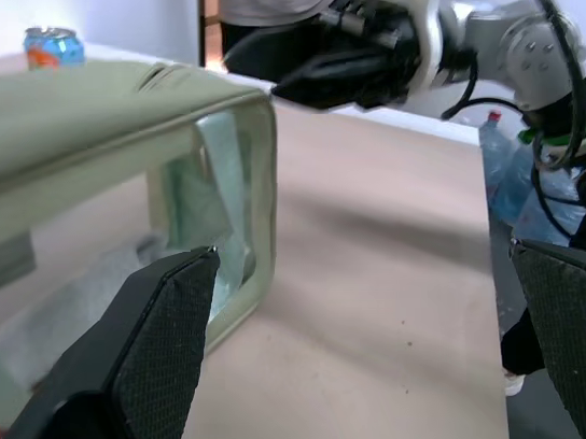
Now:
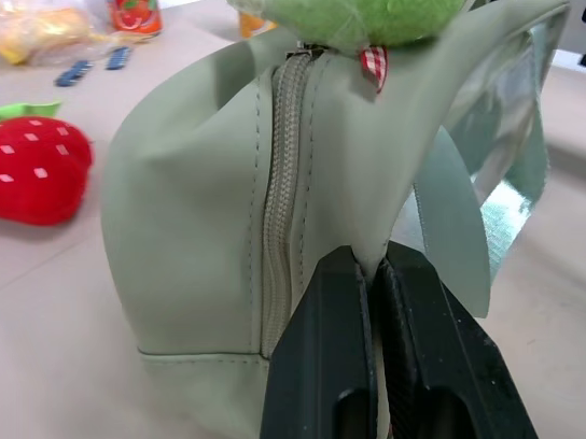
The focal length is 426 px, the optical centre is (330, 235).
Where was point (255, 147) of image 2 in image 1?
out of view
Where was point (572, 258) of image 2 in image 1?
[351, 295]
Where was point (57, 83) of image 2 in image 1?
out of view
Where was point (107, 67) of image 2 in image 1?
out of view
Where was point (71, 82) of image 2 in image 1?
out of view
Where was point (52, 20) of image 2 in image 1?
out of view
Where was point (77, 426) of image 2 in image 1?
out of view
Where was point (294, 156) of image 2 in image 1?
out of view
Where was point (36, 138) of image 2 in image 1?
out of view
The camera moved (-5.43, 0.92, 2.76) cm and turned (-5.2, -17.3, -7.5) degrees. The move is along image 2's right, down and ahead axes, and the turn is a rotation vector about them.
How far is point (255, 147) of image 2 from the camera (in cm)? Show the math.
Match in image 1: out of view, so can't triangulate
Depth by eye ≈ 10.5 cm
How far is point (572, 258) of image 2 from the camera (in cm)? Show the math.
Match in image 1: (351, 295)
Lens distortion: small
Without the rotation = (351, 295) rotated by (5.2, 17.3, 7.5) degrees = (479, 269)
Parallax in x = 479 − 572 = -93 px
Pixels from centre = 479 − 330 = 149 px
Depth = (focal length × move right − pixels from centre × move ahead) ÷ parallax = (426 × (-5.43) − 149 × 2.76) ÷ (-93) = (-2313.18 − 411.24) ÷ (-93) = -2724.42 ÷ (-93) = 29.3 cm
